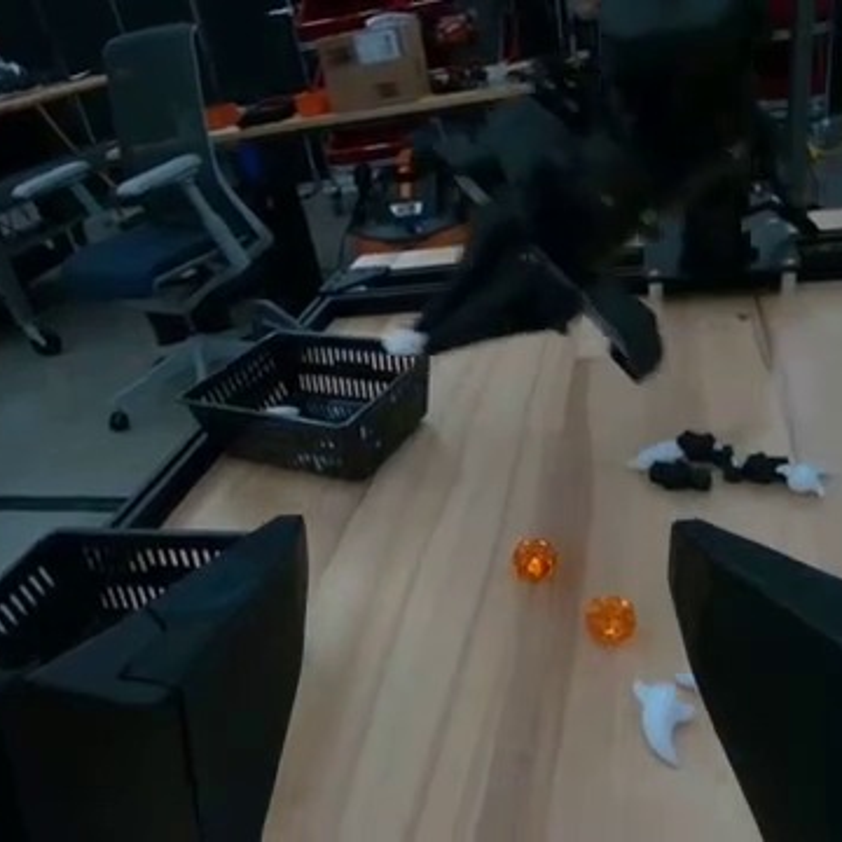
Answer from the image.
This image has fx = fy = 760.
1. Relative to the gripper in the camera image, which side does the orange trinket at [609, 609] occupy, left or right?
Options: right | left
right
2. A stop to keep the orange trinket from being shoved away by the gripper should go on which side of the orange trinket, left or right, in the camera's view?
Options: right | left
right
